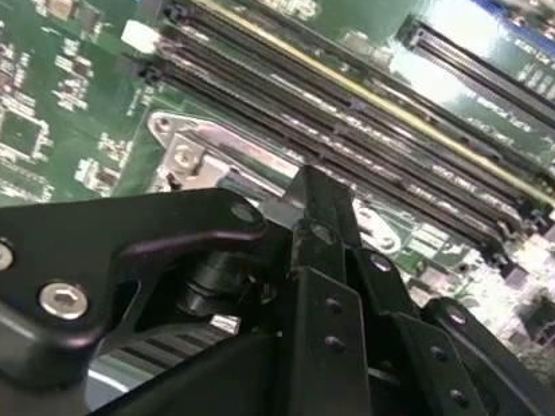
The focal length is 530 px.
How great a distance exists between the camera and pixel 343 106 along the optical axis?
0.597 ft

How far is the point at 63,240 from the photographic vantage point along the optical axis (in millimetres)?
82

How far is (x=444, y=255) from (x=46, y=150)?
157 mm

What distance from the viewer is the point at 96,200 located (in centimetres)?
9.5

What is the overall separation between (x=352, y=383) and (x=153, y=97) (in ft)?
0.455

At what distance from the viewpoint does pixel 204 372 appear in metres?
0.077

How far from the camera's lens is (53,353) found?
67mm

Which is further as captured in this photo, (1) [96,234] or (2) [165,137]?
(2) [165,137]

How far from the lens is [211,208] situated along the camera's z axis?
0.364 ft

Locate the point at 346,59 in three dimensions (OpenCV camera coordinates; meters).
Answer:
(0.022, -0.049, 0.176)

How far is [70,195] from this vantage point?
0.208 m

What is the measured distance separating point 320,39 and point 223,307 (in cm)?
10.0

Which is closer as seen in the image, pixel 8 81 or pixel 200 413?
pixel 200 413

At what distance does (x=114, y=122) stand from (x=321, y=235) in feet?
0.341

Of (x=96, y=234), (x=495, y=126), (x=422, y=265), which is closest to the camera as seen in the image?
(x=96, y=234)

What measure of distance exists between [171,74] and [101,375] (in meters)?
0.144

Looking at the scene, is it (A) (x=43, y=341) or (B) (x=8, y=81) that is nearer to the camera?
(A) (x=43, y=341)

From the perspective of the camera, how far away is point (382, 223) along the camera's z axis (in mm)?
201

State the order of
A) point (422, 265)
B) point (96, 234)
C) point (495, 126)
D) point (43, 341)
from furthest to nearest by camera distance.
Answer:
point (422, 265) > point (495, 126) > point (96, 234) > point (43, 341)

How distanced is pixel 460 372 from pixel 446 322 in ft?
0.080

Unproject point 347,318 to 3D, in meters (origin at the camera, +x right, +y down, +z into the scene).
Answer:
(0.012, 0.020, 0.093)

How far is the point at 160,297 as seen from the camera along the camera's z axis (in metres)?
0.107

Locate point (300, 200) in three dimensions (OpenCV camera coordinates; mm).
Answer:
(6, -2, 146)
